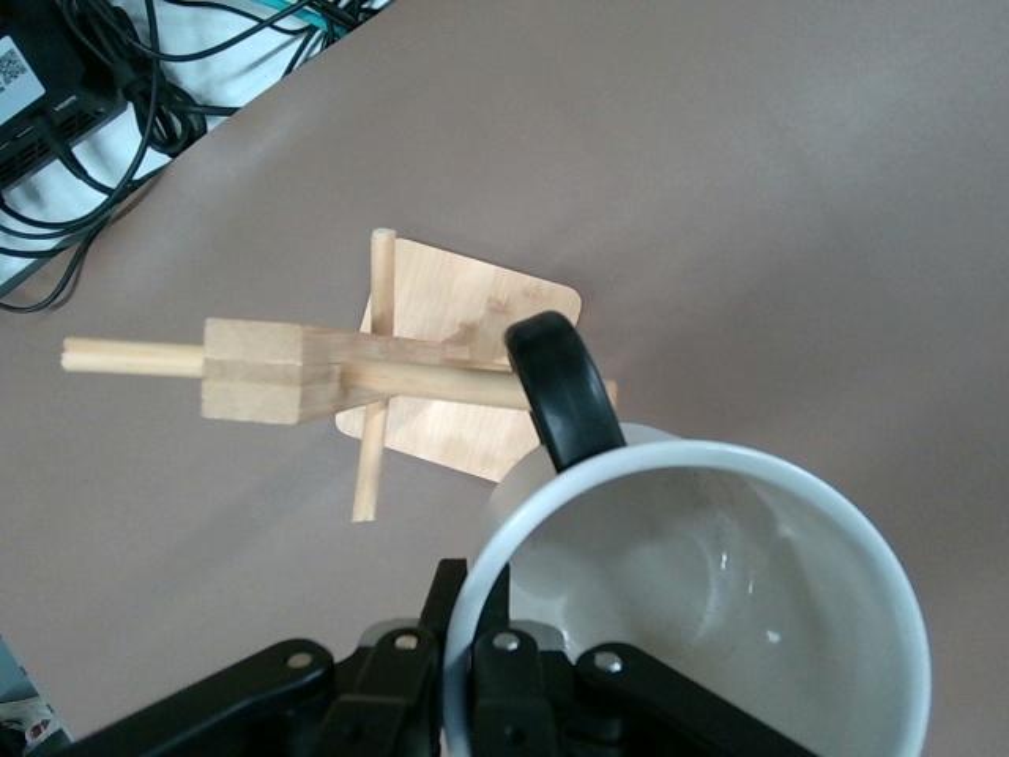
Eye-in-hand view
Input: From the middle of the image, which direction, left or right, should a sideways sweep go so that it reaches the border having never met the cup?
Output: left
Input: If arms enter from the left and right edges of the photo and the nearer arm always does the grasp, should the left arm take the cup?
Output: no
Input: If the cup and the black handle were slid sideways until both sat on one line of sight from the camera, which would be hidden behind the other, the black handle or the cup?
Output: the cup
Input: Which of the cup or the black handle would a wiper moving upward from the image's bottom border reach sooner?
Output: the cup
Input: To stretch a string straight from the camera to one object, which needs the longer string, the black handle or the cup?
Output: the cup
Input: If this image loads line by line from the top down, which of the black handle or the cup appears on screen first?
Output: the black handle
